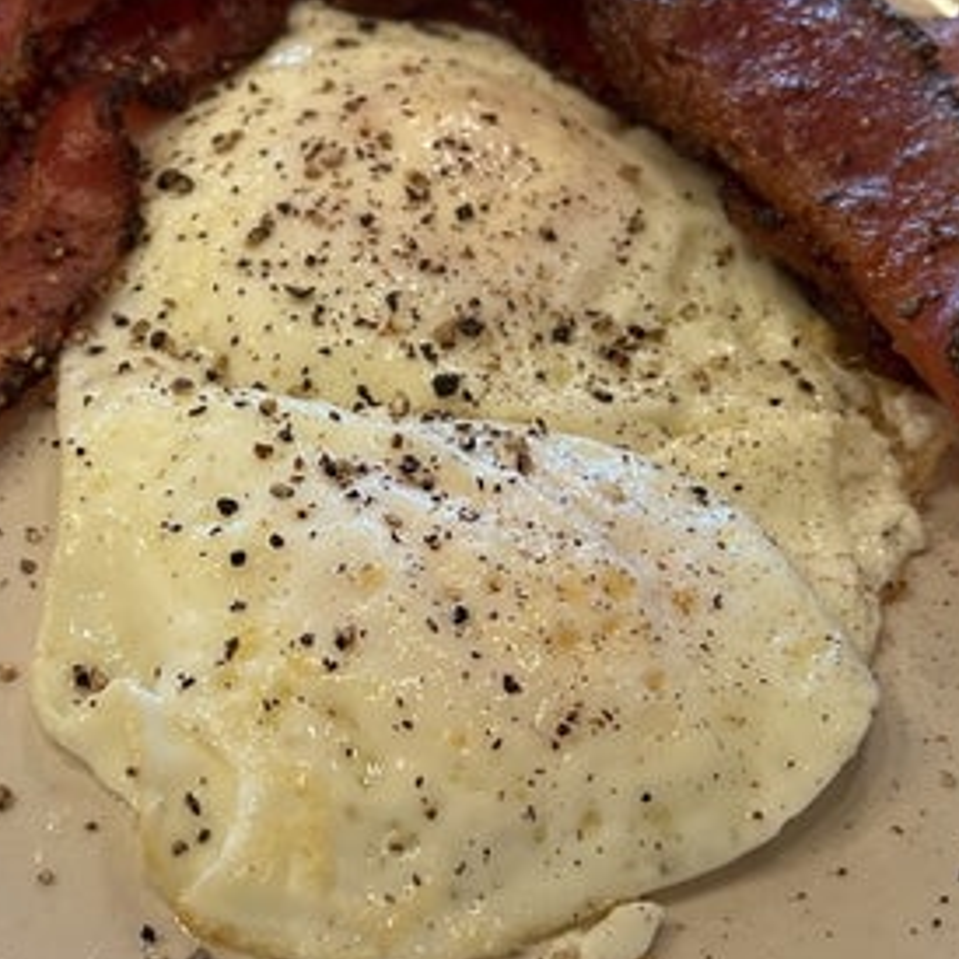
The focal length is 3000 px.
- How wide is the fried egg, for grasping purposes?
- 107 mm.
